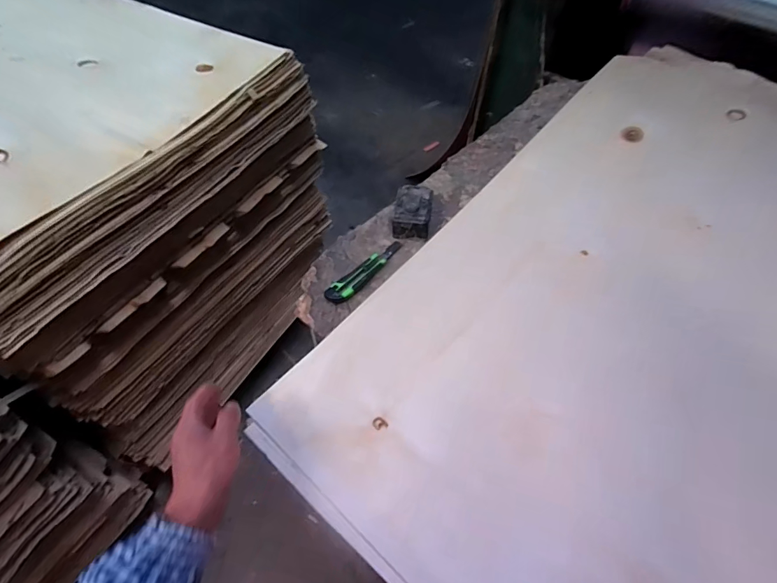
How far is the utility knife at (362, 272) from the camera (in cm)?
79.8
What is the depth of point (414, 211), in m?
0.83
